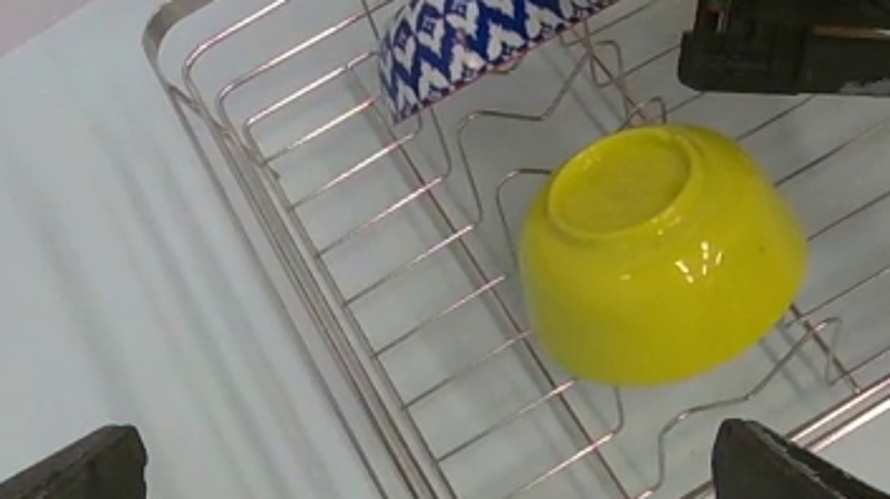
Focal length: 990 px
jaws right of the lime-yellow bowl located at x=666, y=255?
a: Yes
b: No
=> b
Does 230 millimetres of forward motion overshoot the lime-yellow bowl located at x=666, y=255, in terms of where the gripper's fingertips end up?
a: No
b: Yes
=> b
